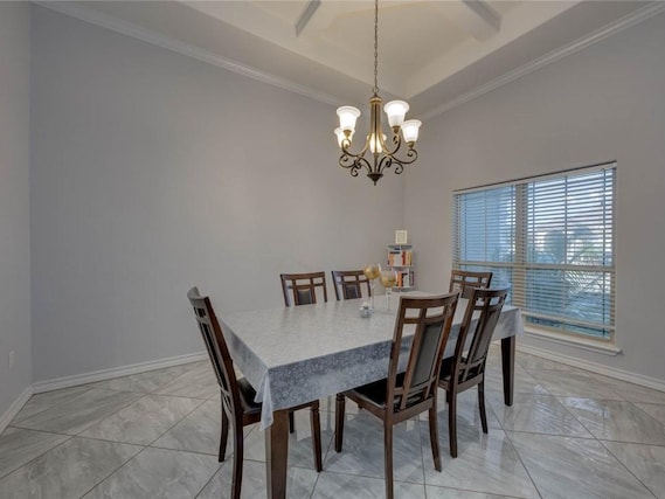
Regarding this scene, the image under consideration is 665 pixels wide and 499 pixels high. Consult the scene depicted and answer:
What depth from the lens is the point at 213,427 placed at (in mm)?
2121

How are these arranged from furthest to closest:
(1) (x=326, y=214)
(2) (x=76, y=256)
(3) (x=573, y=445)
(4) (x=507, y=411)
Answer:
(1) (x=326, y=214) > (2) (x=76, y=256) > (4) (x=507, y=411) > (3) (x=573, y=445)

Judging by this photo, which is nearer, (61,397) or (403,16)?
(61,397)

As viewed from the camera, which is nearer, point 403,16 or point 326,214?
point 403,16

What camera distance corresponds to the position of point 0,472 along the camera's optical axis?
173 cm

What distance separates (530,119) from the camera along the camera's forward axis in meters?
3.34

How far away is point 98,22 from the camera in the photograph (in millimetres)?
2841

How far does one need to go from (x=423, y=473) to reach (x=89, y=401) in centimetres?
258

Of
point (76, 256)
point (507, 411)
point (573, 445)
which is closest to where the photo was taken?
point (573, 445)

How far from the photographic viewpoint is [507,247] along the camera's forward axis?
3.66m

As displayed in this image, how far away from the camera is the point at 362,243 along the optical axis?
4541mm

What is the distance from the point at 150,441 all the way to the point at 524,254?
12.8ft

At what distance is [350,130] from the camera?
2389mm

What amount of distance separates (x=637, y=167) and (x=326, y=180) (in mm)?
3240

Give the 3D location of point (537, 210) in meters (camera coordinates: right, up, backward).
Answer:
(2.33, 0.44, -3.34)

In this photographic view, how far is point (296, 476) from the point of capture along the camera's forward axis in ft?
5.39

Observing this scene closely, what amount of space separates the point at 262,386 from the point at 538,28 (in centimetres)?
380

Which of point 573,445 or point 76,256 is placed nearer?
point 573,445

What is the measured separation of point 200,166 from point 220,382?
98.3 inches

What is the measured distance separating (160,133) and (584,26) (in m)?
4.19

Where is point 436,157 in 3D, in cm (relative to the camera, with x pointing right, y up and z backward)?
(156, 137, -444)

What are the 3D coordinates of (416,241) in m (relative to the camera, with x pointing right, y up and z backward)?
(1.34, 0.13, -4.74)

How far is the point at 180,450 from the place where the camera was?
188cm
